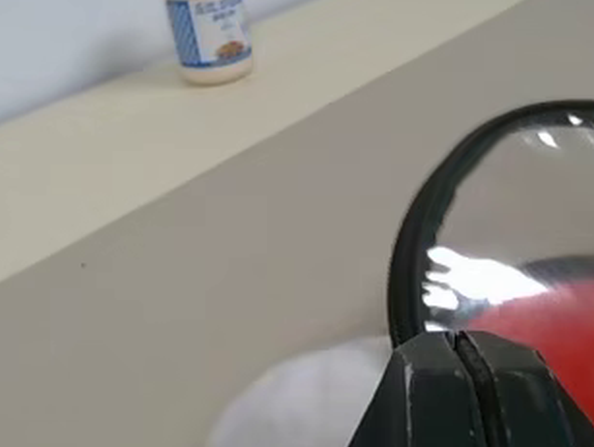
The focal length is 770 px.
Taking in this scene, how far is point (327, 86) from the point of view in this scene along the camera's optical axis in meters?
0.58

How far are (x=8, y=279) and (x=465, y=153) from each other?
0.953 feet

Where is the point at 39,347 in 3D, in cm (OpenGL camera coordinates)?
(-11.2, -5.5, -34.8)

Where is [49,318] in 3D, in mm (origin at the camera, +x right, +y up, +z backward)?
(-113, -45, -368)

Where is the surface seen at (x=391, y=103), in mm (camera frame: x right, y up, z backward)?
(67, 82, -534)

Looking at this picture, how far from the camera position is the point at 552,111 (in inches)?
8.35

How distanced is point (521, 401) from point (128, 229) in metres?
0.38

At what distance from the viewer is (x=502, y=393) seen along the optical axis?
0.07 meters

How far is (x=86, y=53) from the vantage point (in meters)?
0.64

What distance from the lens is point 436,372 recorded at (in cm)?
7.4

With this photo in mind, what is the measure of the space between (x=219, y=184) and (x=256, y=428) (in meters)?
0.28

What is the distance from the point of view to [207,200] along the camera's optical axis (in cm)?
44.9

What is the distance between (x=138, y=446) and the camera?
0.921 feet

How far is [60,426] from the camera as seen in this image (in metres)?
0.30

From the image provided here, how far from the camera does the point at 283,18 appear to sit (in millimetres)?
753
